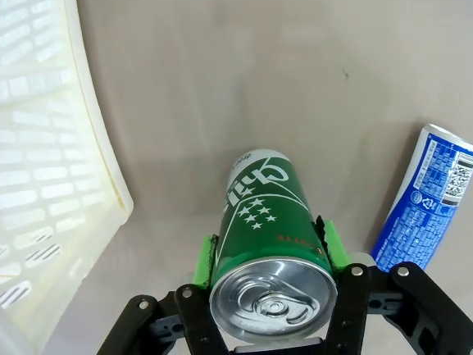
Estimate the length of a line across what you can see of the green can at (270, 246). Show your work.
True size: about 4.6 cm
Edge pixels: (216, 246), (322, 246)
Size in the image = 322 - 216 = 106 px
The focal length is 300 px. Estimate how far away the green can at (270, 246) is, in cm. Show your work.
Distance from the camera = focal length * true size / size in the image = 300 * 4.6 / 106 = 13.0 cm
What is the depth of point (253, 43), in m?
0.199
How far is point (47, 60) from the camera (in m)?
0.153
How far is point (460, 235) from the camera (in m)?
0.257
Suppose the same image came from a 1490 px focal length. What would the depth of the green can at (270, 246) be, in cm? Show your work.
Distance from the camera = focal length * true size / size in the image = 1490 * 4.6 / 106 = 64.7 cm
